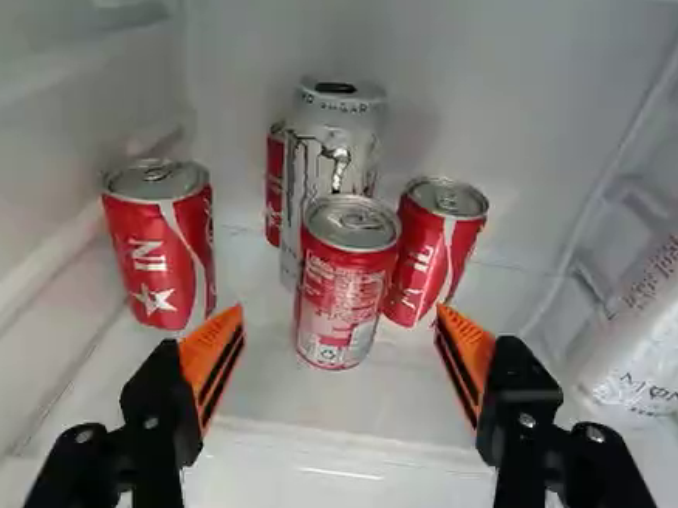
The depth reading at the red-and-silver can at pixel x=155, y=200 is 195 mm.
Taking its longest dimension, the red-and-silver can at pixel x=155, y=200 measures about 106 mm.
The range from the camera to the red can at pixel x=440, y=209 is 228 mm.
